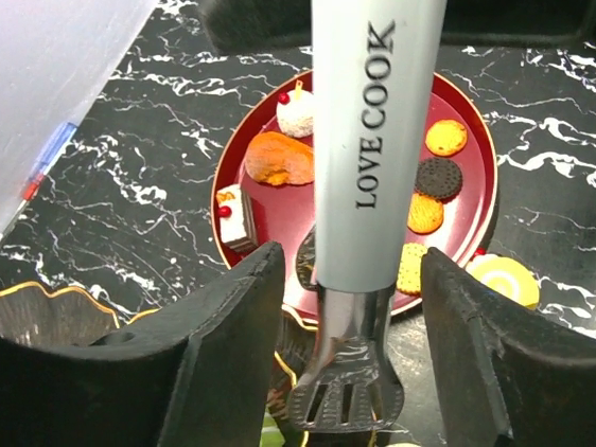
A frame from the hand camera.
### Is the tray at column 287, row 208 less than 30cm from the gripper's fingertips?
No

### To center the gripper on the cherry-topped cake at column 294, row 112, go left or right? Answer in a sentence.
From the hand's current position, the cherry-topped cake at column 294, row 112 is to the left.

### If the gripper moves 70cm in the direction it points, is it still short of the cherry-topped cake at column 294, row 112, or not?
No

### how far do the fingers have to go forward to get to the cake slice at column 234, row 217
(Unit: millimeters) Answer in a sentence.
Only counting the approach direction, the cake slice at column 234, row 217 is forward of the fingertip plane by 202mm.

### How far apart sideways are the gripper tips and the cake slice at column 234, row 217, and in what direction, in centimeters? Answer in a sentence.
Lining my fingers up with the cake slice at column 234, row 217 takes a sideways move of 12.3cm to the left.

